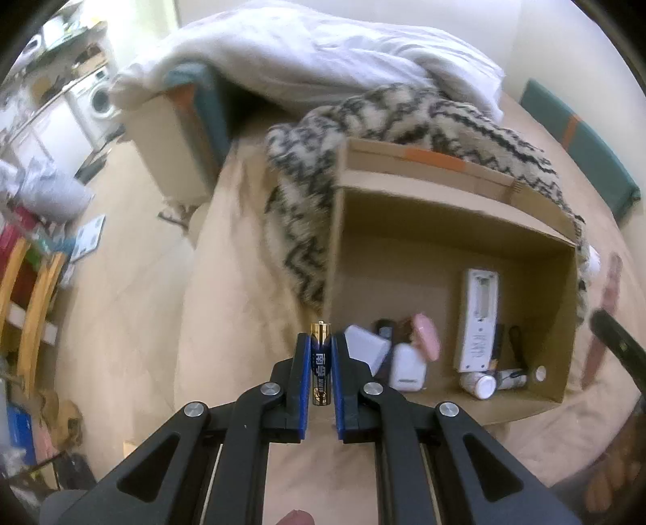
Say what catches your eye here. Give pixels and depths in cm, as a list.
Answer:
- white charger block (365, 349): 23.3 cm
- tan bed cover (250, 315): 28.8 cm
- small battery (321, 364): 11.0 cm
- little bottle (479, 382): 20.9 cm

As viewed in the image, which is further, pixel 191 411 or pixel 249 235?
pixel 249 235

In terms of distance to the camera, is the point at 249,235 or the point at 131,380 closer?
the point at 249,235

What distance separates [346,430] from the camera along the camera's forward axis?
0.065 meters

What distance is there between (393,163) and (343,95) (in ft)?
0.647

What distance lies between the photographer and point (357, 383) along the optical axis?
8.2 cm

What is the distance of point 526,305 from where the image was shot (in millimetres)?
252

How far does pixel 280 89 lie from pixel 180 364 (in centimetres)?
47.0

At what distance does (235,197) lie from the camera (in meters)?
0.378

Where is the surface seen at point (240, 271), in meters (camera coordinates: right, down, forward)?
(-0.104, -0.005, 0.316)

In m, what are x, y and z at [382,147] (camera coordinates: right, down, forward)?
(0.091, -0.185, 0.319)

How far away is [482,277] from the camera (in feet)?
0.819

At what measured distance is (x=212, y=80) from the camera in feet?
0.994

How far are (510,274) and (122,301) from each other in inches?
46.67

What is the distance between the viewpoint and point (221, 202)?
0.378 metres

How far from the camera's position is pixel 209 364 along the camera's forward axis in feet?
0.854

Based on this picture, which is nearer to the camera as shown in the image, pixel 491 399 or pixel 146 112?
pixel 491 399

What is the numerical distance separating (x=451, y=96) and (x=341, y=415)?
735 mm
